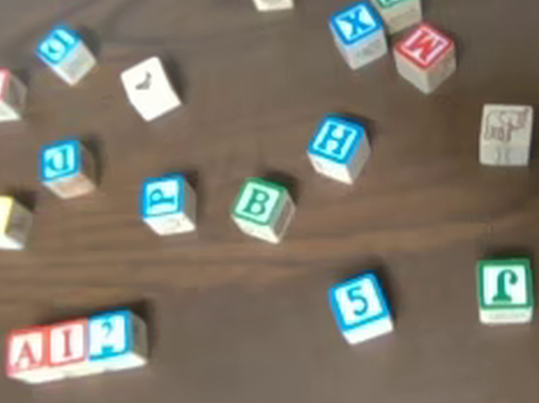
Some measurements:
estimated width of the blue-edged cube located at <342, 141> ... 37 mm
farther of the block located at <355, 295> and the blue-framed cube located at <355, 26> ... The blue-framed cube
depth reading for the blue-edged cube located at <342, 141> ... 496 mm
